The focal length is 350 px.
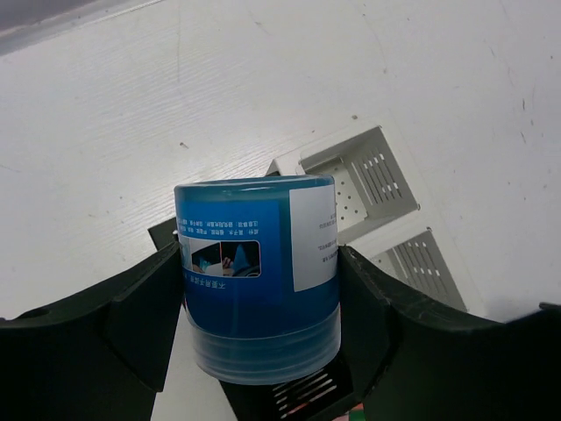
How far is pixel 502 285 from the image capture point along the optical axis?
16.70 inches

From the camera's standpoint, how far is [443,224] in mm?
280

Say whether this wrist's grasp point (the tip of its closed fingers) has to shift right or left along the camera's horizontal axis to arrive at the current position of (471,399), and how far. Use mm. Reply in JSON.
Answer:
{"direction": "right", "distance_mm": 36}

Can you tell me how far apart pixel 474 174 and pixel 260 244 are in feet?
1.363

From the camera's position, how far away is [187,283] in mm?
128

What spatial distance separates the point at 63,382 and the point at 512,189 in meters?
0.513

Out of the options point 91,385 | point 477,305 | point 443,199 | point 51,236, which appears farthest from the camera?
point 443,199

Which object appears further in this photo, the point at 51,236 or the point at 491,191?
the point at 491,191

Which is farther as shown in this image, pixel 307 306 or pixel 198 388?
pixel 198 388

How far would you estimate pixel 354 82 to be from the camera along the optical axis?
0.423 meters

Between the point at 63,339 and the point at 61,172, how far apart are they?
0.370 m

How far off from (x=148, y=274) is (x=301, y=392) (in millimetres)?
228

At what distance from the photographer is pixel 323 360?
0.409 ft

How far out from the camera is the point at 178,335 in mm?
371

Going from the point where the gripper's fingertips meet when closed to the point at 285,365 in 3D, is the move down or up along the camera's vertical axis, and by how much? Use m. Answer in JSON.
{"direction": "down", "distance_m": 0.035}

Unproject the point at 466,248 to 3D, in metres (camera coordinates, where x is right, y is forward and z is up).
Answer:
(0.238, 0.422, -0.043)

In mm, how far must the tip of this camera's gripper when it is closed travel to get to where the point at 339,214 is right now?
251

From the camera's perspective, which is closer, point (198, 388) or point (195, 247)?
point (195, 247)

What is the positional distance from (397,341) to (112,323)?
0.213 feet

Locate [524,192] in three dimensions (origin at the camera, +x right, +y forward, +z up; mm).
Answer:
(324, 439, 27)

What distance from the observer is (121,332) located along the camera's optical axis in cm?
8.5

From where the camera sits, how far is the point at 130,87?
1.272 feet

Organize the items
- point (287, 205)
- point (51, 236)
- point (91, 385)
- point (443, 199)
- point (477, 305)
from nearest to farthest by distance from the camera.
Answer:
1. point (91, 385)
2. point (287, 205)
3. point (477, 305)
4. point (51, 236)
5. point (443, 199)

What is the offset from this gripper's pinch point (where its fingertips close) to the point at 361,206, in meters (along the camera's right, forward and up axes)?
(0.105, 0.242, 0.025)

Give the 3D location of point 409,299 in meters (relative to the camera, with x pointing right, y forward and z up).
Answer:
(0.034, 0.086, -0.022)

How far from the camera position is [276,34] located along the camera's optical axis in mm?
415
